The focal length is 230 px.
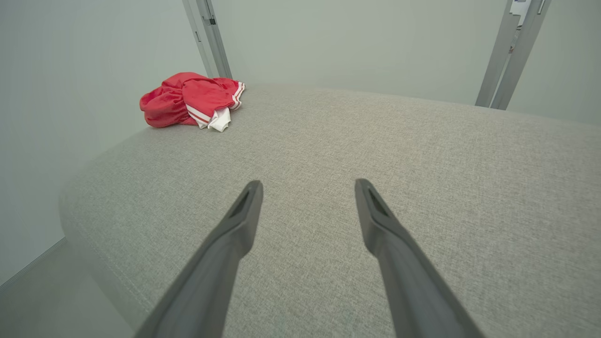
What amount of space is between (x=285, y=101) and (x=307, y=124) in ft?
0.40

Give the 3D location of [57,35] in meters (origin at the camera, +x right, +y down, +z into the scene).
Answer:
(-0.599, -0.328, 0.533)

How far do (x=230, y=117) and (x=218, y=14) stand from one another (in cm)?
74.1

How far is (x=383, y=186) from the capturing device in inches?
9.42

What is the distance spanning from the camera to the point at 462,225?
0.19 m

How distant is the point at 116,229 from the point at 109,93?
59.3cm

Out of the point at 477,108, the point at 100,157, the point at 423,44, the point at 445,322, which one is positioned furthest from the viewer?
the point at 423,44

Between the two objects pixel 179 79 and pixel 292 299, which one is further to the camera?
pixel 179 79

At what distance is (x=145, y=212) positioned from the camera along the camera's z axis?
0.911 feet

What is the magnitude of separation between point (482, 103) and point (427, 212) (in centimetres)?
58.9

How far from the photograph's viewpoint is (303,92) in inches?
19.24

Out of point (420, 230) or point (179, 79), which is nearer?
point (420, 230)

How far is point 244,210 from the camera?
3.46 inches

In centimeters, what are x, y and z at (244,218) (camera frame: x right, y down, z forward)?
(-2.0, 1.8, 8.4)

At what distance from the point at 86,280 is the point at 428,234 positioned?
36.55 inches

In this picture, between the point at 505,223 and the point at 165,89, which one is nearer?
the point at 505,223

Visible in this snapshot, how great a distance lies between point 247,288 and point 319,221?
0.276ft

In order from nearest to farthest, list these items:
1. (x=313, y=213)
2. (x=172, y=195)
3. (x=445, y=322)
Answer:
(x=445, y=322), (x=313, y=213), (x=172, y=195)

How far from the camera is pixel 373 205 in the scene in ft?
0.30

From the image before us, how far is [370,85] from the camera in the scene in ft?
2.45

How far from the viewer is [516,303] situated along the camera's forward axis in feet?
0.48

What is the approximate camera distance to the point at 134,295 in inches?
8.70

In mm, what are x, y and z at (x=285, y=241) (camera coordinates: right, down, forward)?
(-13, 67, 211)
